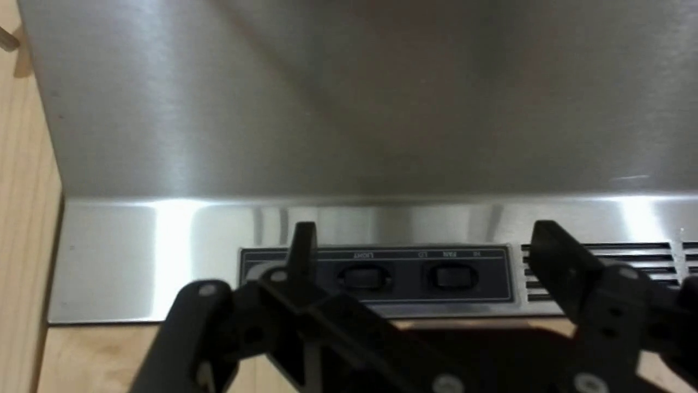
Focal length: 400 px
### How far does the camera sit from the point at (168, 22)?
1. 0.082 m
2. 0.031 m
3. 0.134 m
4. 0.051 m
3.

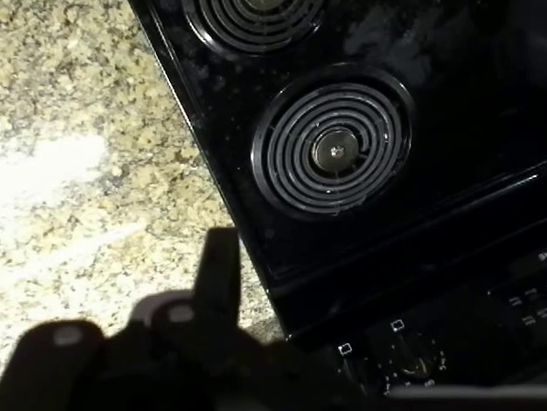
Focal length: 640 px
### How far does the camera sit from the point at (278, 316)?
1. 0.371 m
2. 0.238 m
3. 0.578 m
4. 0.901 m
4.

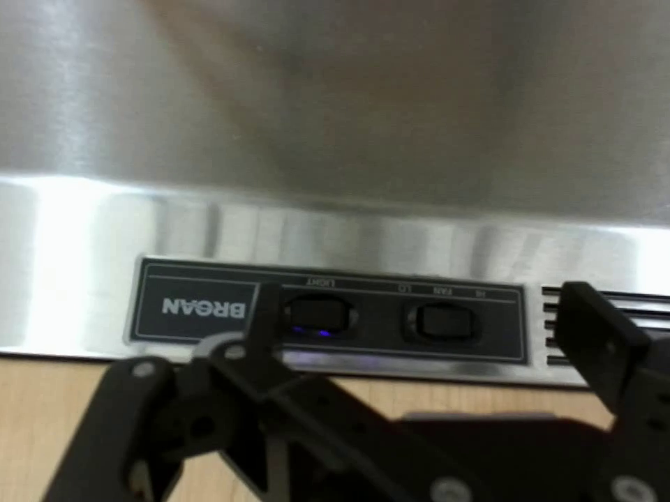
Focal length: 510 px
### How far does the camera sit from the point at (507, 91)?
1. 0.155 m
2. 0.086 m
1.

